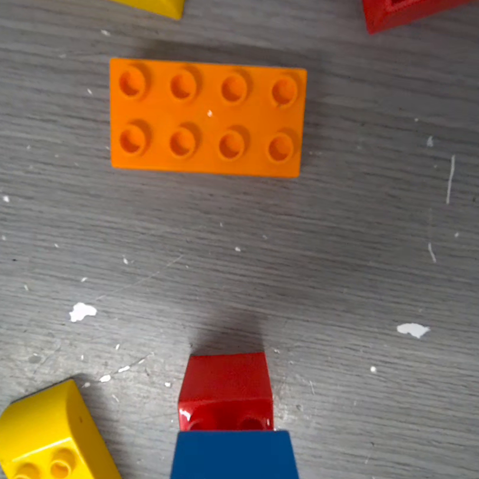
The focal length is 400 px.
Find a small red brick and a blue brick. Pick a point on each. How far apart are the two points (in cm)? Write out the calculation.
Small red brick: at (227, 384), depth ~ 13.8 cm
Blue brick: at (234, 465), depth ~ 9.5 cm
Gap in the image plane ~ 0.9 cm
Depth gap = 13.8 - 9.5 = 4.3 cm
Total distance = sqrt(gap in the image plane**2 + depth gap**2) = sqrt(0.9**2 + 4.3**2) = 4.4 cm
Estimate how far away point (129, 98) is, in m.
0.121
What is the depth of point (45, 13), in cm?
13.8
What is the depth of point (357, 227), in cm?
15.1
